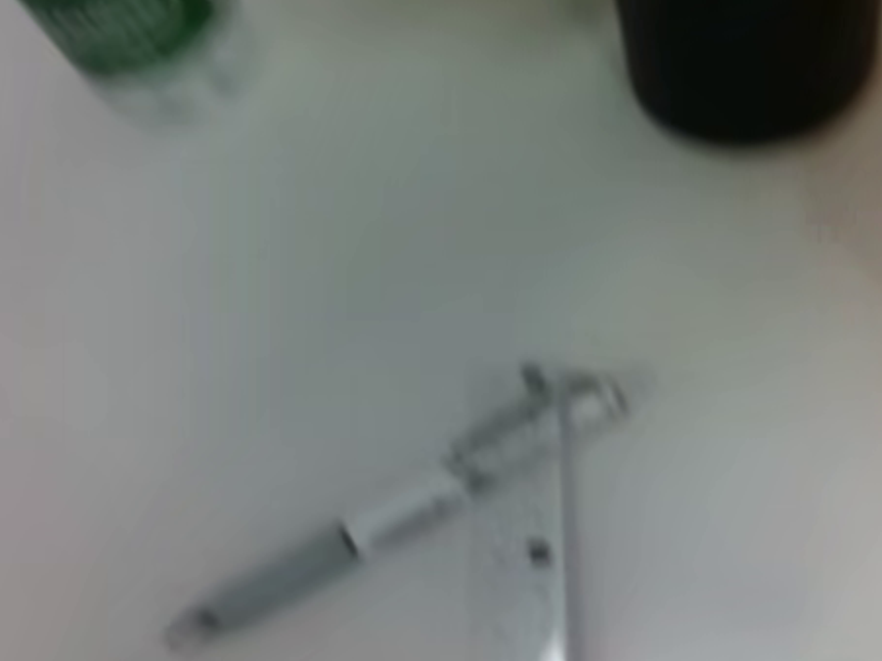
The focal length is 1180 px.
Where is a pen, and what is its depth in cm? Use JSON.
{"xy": [566, 407], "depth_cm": 33.2}
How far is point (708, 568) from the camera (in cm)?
30.8
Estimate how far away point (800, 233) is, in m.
0.350
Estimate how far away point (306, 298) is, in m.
0.367
